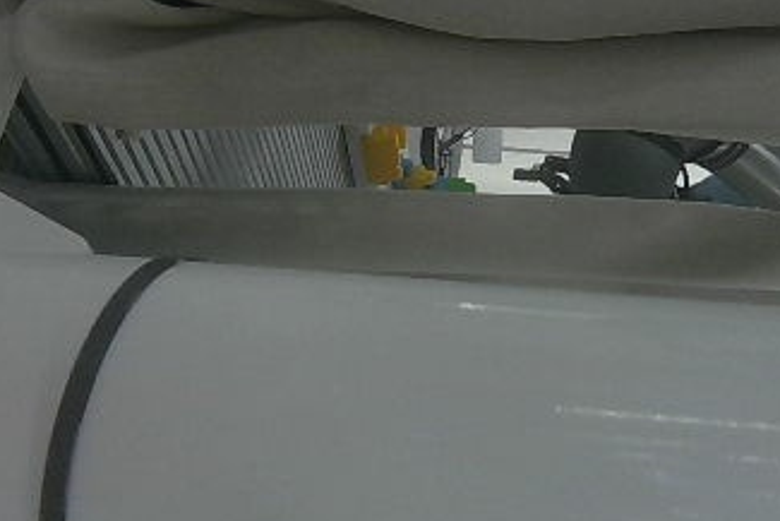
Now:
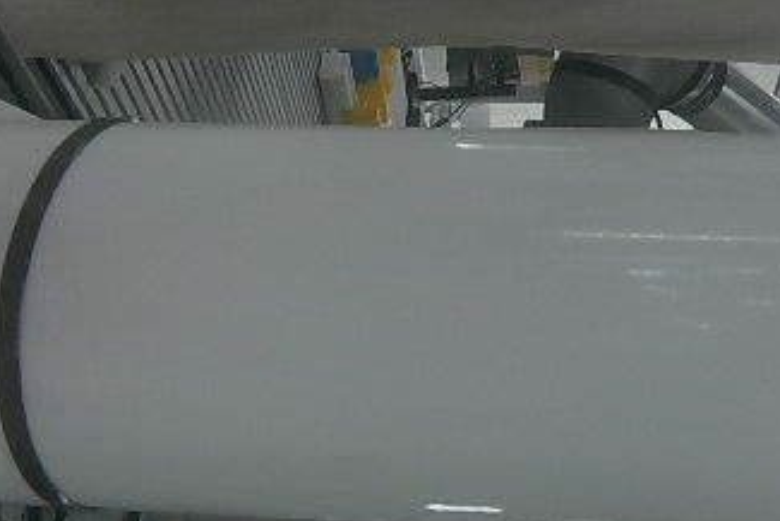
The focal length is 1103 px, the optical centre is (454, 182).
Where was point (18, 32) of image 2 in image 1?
[52, 96]
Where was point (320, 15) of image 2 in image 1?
[359, 91]
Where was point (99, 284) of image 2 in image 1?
[149, 461]
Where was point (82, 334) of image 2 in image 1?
[130, 513]
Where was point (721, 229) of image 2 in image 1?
out of view
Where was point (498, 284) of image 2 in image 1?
[565, 483]
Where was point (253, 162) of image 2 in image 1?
[310, 325]
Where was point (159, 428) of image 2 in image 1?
out of view
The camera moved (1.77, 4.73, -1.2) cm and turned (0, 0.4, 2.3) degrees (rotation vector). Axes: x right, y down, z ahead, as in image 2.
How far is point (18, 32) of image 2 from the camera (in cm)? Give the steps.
Same point in image 1: (52, 96)
Lens distortion: small
With the camera's turn undone = (52, 96) rotated by (0, -0.4, -2.3) degrees = (40, 112)
Parallax in y = 112 - 32 = 80 px
Pixels from centre = 112 - 182 = -70 px
Depth = (focal length * move down - pixels from centre * move ahead) / parallax = (1103 * 4.73 - (-70) * (-1.2)) / 80 = (5217.19 - 84) / 80 = 5133.19 / 80 = 64.2 cm
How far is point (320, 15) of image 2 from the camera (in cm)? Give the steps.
Same point in image 1: (359, 91)
Lens distortion: small
With the camera's turn undone = (359, 91) rotated by (0, -0.4, -2.3) degrees = (348, 95)
Parallax in y = 95 - 15 = 80 px
Pixels from centre = 95 - 182 = -87 px
Depth = (focal length * move down - pixels from centre * move ahead) / parallax = (1103 * 4.73 - (-87) * (-1.2)) / 80 = (5217.19 - 104.4) / 80 = 5112.79 / 80 = 63.9 cm
